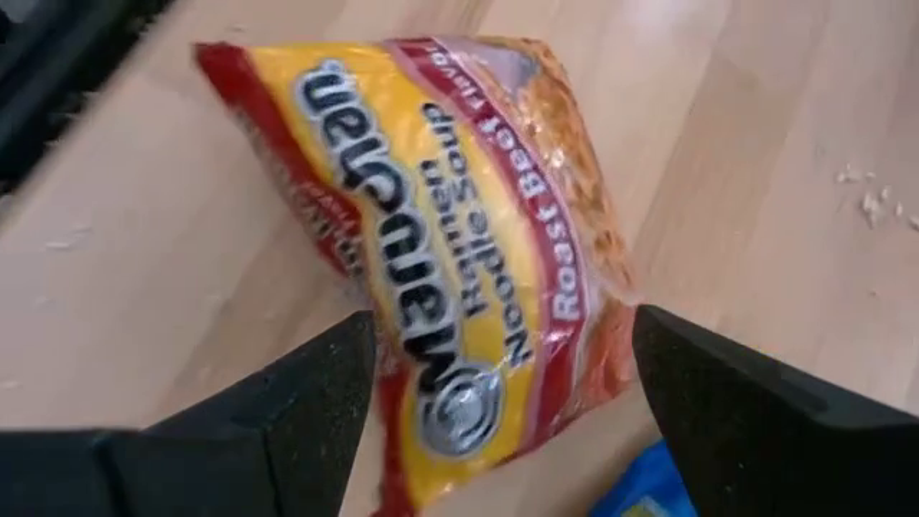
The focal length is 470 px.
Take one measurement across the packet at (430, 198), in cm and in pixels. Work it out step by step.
Actual span ~ 11.2 cm
Opposite edges: (370, 43), (529, 449)
Span in pixels = sqrt((529 - 370)**2 + (449 - 43)**2) = 436 px
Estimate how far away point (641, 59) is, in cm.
19.5
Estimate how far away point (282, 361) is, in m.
0.081
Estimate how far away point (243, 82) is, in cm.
10.8
